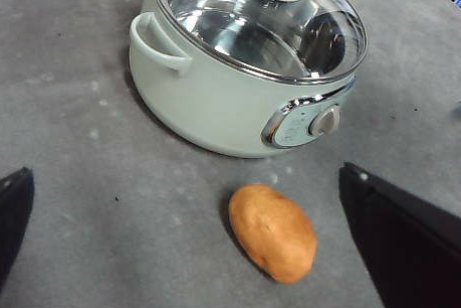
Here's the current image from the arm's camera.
Would an arrow drawn from the gripper pointing toward the potato aim to the left or right? Answer: right
If the potato were moved farther out on its current side of the gripper, which way would it go in the image, right or left? Answer: right
